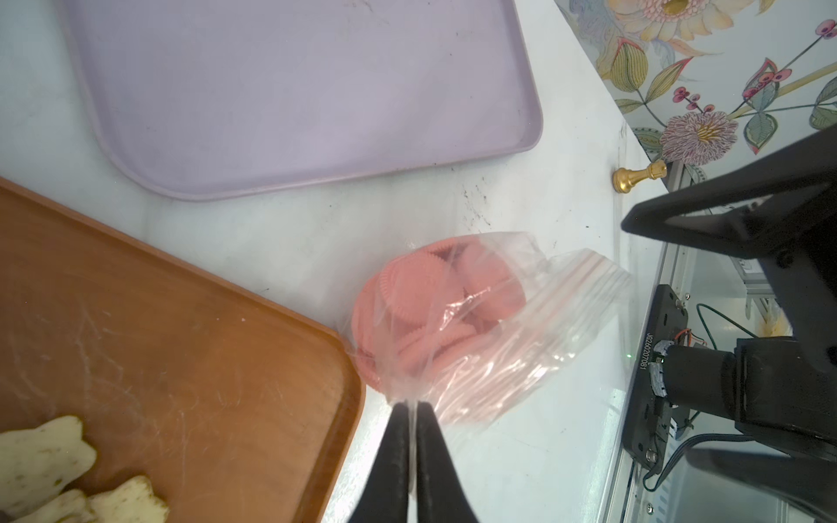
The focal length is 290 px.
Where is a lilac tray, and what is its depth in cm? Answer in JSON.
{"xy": [245, 96], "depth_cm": 16.3}
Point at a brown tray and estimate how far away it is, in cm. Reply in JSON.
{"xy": [213, 389], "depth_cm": 14.4}
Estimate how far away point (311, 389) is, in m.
0.17
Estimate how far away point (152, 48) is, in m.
0.14
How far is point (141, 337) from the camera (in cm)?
13.3
